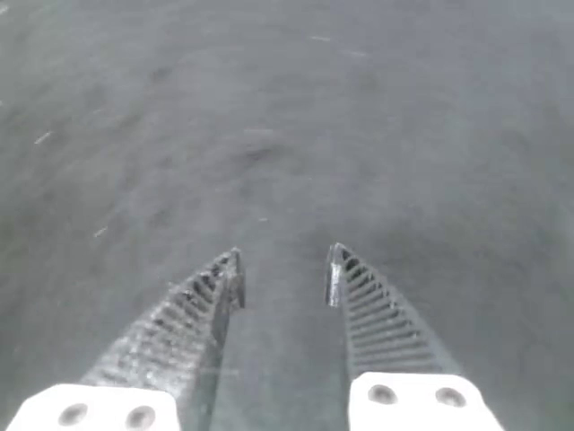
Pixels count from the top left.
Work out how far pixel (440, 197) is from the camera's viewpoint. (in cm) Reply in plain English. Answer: Roughly 15.6 cm.
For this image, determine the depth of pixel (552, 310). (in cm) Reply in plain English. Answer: It's roughly 14.8 cm from the lens.
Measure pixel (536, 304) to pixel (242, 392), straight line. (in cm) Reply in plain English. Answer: My estimate is 11.2 cm.
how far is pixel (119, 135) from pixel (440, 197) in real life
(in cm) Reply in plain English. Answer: That's roughly 13.0 cm.
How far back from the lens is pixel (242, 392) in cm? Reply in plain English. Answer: Pixel (242, 392) sits about 15.0 cm away.
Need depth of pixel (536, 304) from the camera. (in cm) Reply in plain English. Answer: 14.9 cm or so.
